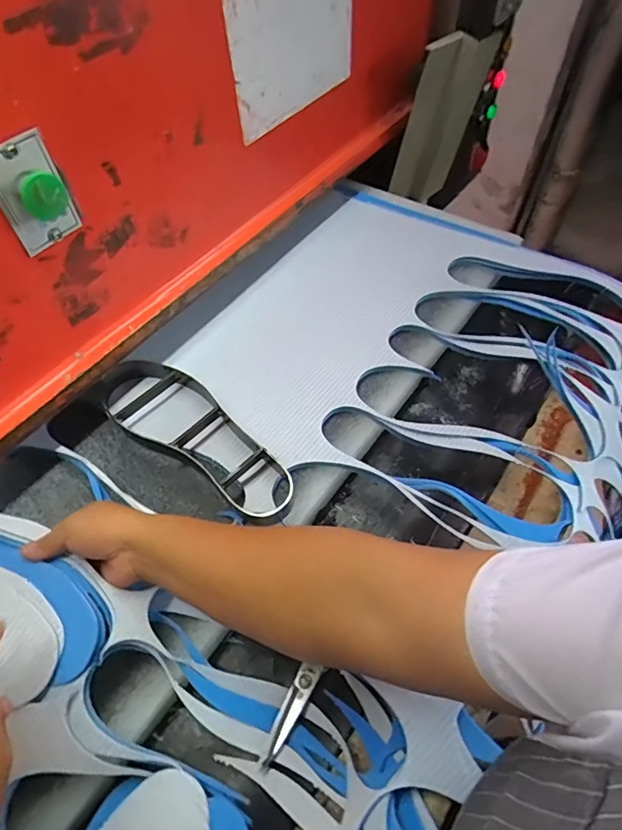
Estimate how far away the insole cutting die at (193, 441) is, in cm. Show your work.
Endpoints: (112, 370), (290, 503)
Physical size: about 25.5 cm
Size in pixels = sqrt((290 - 112)^2 + (503 - 370)^2) = 222 px
Focal length: about 480 px
Depth = focal length * physical size / size in pixels = 480 * 25.5 / 222 = 55.1 cm
